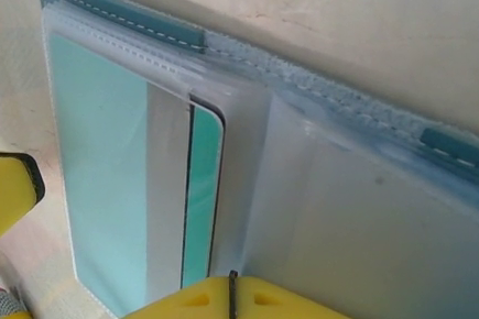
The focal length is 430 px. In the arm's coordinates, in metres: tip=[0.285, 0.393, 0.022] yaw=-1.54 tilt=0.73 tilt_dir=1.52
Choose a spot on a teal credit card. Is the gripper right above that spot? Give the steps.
Teal credit card: pixel (202, 202)
Going straight down, the gripper lands at: (261, 277)
Offset right in the picture ~ -0.008 m
Offset up in the picture ~ 0.021 m
Picture right, in the arm's axes = (cos(yaw), sin(yaw)) = (cos(-1.54), sin(-1.54)) = (0.031, -1.000)
Picture up, in the arm's axes = (-sin(yaw), cos(yaw)) = (1.000, 0.031)
Move = offset right * picture right + offset up * picture up = -0.008 * (0.031, -1.000) + 0.021 * (1.000, 0.031) = (0.021, 0.009) m
Target = tip + move = (0.285, 0.393) + (0.021, 0.009) = (0.306, 0.402) m
Length of the move = sqrt(0.021**2 + 0.009**2) = 0.023 m
Lined up (within 0.02 m)? 0.023 >= 0.02, so no
